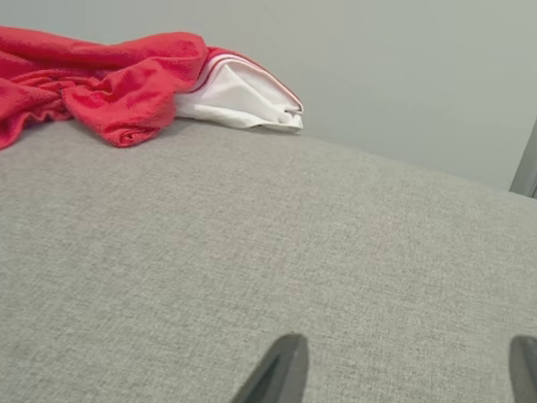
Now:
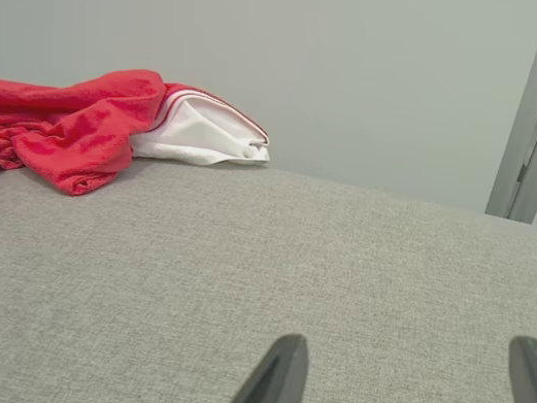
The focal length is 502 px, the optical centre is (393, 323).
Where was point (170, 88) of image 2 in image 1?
[212, 51]
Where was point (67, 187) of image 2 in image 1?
[114, 138]
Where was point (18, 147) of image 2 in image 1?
[66, 100]
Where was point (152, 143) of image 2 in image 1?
[192, 104]
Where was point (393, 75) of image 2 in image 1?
[424, 54]
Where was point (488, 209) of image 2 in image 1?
[512, 187]
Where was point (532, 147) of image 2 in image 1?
out of view
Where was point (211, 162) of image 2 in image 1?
[248, 125]
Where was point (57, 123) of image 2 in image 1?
[104, 78]
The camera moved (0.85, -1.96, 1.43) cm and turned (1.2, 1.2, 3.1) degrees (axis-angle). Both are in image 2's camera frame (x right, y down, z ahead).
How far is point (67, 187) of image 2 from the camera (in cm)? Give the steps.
In image 1: (114, 138)
Lens distortion: too large to triangulate
Estimated depth ≈ 32.6 cm
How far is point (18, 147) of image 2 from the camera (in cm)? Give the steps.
In image 1: (66, 100)
Lens distortion: too large to triangulate
Estimated depth ≈ 34.4 cm
